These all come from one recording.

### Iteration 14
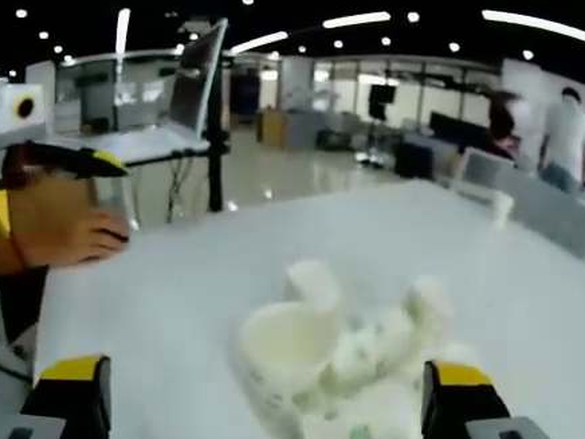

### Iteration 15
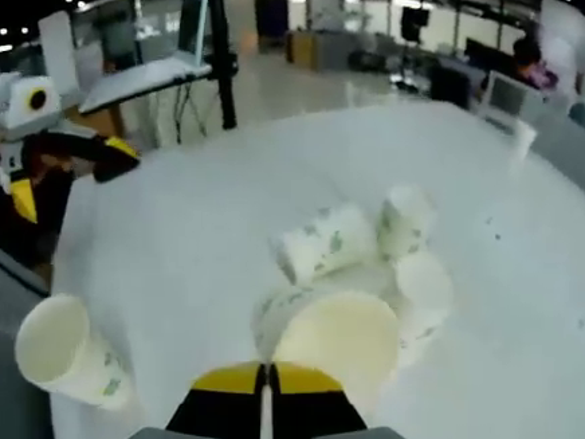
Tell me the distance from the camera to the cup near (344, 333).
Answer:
12.1 cm.
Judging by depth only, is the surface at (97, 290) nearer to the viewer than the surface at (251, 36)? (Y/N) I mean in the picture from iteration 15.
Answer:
Y.
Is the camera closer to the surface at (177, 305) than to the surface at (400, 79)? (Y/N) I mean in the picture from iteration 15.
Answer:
Y.
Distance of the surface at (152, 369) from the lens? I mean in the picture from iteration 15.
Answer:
20.7 cm.
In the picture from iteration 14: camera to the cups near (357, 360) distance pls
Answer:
22.1 cm.
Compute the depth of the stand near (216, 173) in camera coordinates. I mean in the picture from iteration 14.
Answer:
70.8 cm.
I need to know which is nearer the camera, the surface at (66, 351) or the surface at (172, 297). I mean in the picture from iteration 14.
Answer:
The surface at (66, 351).
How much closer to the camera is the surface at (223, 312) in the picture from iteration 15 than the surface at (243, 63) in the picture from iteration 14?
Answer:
498.9 cm.
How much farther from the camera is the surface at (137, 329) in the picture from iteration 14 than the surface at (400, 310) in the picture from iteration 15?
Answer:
8.0 cm.
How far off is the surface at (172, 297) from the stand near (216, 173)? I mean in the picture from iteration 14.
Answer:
43.4 cm.
